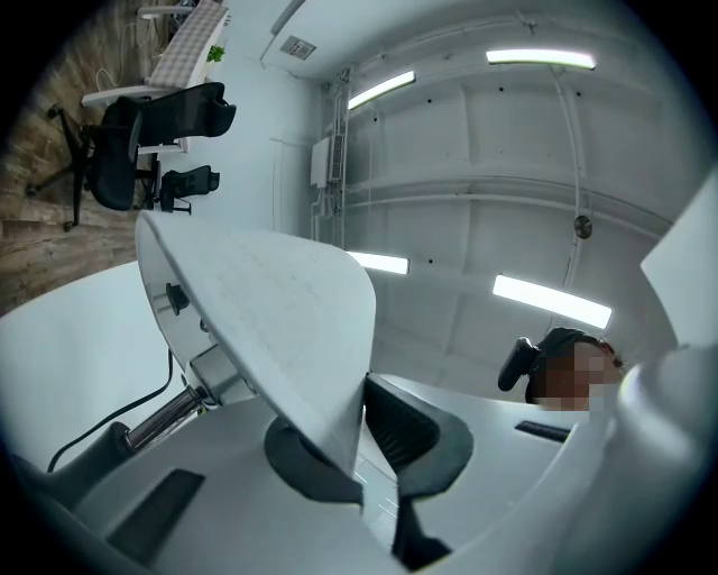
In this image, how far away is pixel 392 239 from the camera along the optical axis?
116.65 inches

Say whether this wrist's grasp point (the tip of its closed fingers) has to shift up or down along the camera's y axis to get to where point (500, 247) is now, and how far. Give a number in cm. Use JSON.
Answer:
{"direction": "up", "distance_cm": 60.6}

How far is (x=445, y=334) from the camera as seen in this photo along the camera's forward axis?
2699 millimetres

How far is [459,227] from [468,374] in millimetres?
2471

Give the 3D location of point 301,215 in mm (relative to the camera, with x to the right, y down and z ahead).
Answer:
(-1243, -1515, 3184)

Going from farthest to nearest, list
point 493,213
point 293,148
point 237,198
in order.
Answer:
point 293,148 > point 237,198 > point 493,213

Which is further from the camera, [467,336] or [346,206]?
[346,206]

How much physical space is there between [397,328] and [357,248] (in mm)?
1858

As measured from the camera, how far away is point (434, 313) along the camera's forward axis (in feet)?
9.07

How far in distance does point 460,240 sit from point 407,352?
2336 mm

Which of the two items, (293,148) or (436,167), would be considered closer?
(436,167)

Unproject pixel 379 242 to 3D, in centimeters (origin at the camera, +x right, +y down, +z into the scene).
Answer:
(32.9, -90.2, 314.4)

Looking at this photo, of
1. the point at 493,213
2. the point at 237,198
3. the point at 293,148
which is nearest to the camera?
the point at 493,213

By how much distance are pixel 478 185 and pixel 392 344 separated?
3.25 metres

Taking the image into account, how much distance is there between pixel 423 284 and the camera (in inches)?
109.65

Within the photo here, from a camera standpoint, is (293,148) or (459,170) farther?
(293,148)

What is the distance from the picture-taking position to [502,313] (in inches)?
79.80

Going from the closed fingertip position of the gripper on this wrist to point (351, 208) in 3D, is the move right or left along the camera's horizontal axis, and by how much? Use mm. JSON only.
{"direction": "left", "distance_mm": 229}

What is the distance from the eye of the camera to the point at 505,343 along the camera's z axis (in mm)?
2050

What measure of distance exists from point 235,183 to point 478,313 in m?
4.42

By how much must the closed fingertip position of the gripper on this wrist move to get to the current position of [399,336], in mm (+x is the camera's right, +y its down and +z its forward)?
(764, 913, 3279)

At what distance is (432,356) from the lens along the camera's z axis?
2.96m

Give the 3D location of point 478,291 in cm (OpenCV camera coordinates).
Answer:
(167.4, 2.8, 218.0)

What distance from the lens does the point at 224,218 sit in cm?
222.0

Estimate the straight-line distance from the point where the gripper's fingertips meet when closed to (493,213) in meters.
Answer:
2.63

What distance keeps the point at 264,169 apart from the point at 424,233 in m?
3.03

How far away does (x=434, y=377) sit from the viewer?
3000 mm
